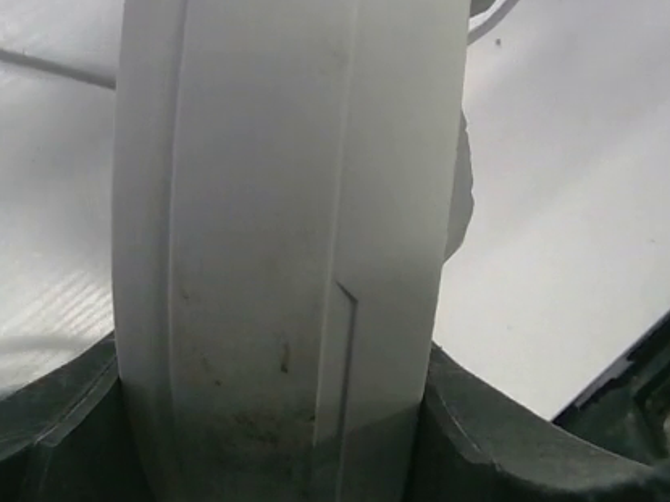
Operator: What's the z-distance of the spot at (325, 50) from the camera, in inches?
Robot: roughly 3.2 inches
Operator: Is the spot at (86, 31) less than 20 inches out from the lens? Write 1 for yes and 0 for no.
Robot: 1
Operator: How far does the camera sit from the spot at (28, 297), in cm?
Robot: roughly 26.8 centimeters
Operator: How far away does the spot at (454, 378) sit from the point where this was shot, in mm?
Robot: roughly 103 millimeters
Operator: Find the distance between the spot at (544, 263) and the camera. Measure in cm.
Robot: roughly 38.6 centimeters
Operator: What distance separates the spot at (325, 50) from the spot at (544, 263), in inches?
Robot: roughly 12.9 inches
